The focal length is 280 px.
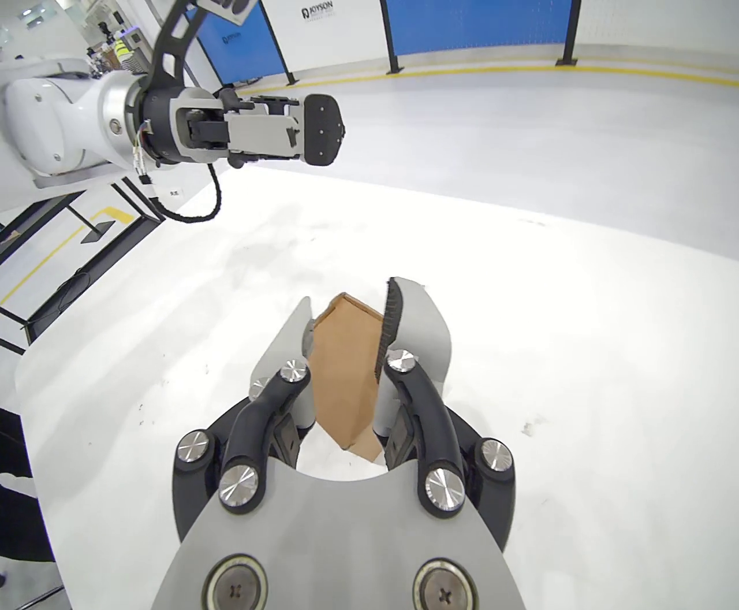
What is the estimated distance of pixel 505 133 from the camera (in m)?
1.473

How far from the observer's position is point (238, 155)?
203mm

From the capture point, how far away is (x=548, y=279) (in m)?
0.260

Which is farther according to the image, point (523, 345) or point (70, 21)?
point (70, 21)

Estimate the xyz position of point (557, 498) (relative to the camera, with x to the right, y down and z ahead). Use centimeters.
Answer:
(13.9, 13.3, 17.1)

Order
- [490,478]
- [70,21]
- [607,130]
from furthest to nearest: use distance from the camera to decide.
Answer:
[70,21], [607,130], [490,478]

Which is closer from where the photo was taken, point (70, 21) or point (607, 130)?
point (607, 130)

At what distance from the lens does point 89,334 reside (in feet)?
1.410

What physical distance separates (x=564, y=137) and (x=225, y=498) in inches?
75.94

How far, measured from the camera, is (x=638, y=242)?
25.2 cm

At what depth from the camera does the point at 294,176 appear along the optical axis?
1.700ft

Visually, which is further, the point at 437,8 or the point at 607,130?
the point at 437,8

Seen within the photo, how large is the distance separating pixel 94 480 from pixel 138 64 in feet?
16.196

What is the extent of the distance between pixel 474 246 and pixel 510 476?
283 mm

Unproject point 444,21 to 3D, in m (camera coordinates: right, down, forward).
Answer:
(0.741, -2.156, 1.960)

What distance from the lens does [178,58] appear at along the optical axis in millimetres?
212

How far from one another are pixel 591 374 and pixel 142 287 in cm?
59.6

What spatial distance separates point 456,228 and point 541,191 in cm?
117.8

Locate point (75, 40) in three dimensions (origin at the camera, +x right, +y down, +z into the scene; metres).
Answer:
(-3.447, -3.301, 3.055)

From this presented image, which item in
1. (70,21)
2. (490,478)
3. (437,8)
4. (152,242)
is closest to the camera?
(490,478)

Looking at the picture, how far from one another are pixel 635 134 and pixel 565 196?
63.4cm

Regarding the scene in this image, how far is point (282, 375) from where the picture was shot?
0.277 ft

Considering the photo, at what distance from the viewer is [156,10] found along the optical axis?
2894 mm
